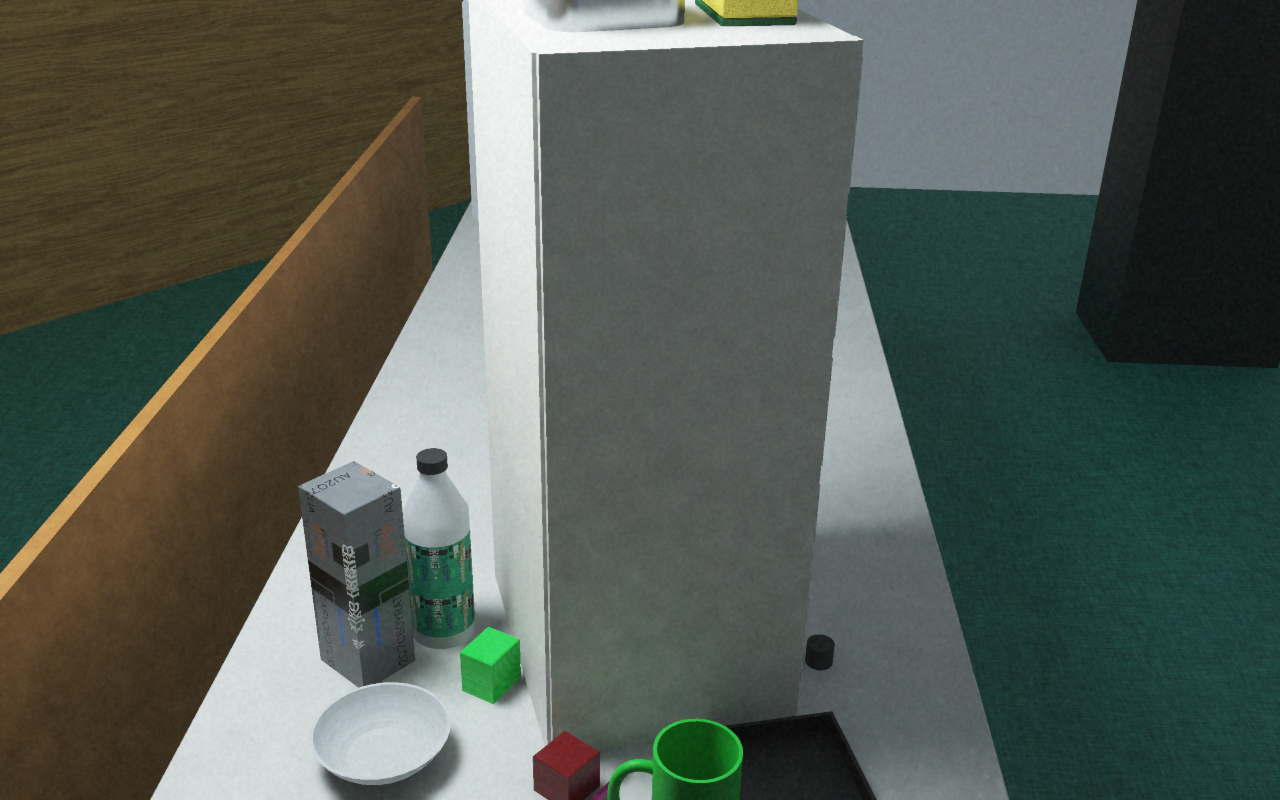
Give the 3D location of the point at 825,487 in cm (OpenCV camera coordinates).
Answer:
(23.5, 11.1, 157.4)

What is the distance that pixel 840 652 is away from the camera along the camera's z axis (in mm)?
1287

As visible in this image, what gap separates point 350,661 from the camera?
3.993 feet

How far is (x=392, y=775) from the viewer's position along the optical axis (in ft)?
3.536

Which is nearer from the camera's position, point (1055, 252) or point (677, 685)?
point (677, 685)

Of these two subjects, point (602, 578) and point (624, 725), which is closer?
point (602, 578)

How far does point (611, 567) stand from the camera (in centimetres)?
106.0

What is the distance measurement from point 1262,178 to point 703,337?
11.037 feet

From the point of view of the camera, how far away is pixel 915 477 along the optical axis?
5.248 feet

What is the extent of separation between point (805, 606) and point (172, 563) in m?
0.791

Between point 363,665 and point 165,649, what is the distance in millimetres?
399

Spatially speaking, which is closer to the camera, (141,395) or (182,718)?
(182,718)

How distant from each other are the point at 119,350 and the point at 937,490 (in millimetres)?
2596

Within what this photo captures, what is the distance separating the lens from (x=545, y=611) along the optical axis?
1072 mm

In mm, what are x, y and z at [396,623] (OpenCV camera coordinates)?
(-240, 221, 1224)

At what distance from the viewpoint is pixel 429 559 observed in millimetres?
1229

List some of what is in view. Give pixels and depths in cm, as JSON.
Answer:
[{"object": "cube", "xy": [566, 769], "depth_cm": 107.6}, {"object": "cylinder", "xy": [819, 652], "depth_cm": 125.1}]

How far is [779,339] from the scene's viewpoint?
3.283ft
